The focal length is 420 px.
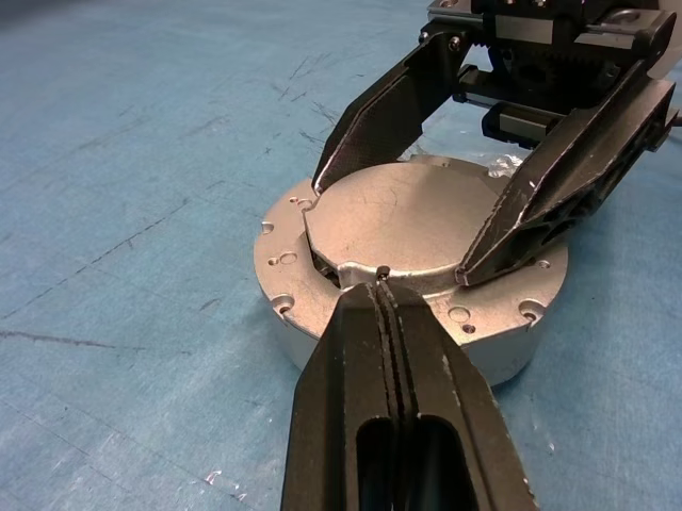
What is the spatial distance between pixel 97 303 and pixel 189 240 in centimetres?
4.4

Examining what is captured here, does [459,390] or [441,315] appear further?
[441,315]

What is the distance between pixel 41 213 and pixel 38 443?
121mm

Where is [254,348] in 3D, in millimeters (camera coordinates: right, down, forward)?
(-30, 31, 146)

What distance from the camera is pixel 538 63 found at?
13.8cm

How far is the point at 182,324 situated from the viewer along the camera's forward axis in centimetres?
15.4

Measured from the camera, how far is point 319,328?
0.353 ft

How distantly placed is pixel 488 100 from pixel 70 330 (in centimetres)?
18.0

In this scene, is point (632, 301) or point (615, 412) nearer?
point (615, 412)

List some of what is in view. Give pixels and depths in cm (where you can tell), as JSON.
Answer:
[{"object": "scratched silver lid", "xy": [410, 224], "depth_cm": 12.2}, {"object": "motor housing", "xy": [321, 320]}]

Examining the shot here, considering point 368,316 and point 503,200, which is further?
point 503,200

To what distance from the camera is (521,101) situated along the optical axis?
15.1 centimetres

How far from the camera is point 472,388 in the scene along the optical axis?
0.066 m

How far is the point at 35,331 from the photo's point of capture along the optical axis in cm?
15.3

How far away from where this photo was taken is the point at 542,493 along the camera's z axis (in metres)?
0.113

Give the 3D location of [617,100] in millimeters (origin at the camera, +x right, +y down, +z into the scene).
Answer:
(78, -45, 115)

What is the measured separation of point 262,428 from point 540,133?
13.5 cm

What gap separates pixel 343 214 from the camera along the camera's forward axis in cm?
12.9
